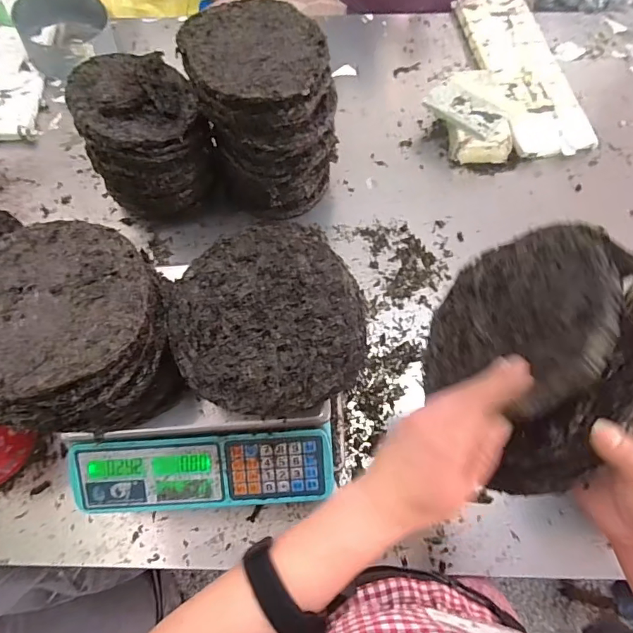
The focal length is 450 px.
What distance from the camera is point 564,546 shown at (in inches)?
24.37

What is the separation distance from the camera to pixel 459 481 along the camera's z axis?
0.30m

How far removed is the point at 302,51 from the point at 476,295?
0.44 m

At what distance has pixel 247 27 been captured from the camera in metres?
0.64

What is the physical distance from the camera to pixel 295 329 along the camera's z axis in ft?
1.50

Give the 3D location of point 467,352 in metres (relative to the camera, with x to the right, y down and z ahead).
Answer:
(0.141, 0.034, 0.423)

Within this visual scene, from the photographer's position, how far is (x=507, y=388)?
0.32 meters

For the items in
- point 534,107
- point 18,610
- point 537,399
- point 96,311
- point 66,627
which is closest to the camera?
point 537,399

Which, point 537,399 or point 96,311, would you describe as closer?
point 537,399

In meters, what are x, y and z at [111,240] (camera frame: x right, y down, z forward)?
(-0.220, -0.082, 0.474)

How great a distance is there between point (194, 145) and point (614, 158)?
798 mm

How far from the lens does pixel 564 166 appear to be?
0.89 m

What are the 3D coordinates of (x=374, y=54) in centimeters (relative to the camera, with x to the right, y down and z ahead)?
(13.1, -58.9, 101.1)

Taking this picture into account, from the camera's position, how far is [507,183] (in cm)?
87.1

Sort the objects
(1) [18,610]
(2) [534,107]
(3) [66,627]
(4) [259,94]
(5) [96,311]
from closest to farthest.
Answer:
(5) [96,311] < (4) [259,94] < (1) [18,610] < (3) [66,627] < (2) [534,107]

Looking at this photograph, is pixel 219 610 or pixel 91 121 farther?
pixel 91 121

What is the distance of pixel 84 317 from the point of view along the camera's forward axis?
43.3cm

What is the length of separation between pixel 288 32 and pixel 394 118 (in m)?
0.35

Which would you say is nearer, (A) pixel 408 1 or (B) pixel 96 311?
(B) pixel 96 311

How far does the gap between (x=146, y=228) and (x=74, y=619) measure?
2.434 feet

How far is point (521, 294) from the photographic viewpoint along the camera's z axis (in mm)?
385

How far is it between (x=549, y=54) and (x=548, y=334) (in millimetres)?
889

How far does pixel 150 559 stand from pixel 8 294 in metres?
0.41
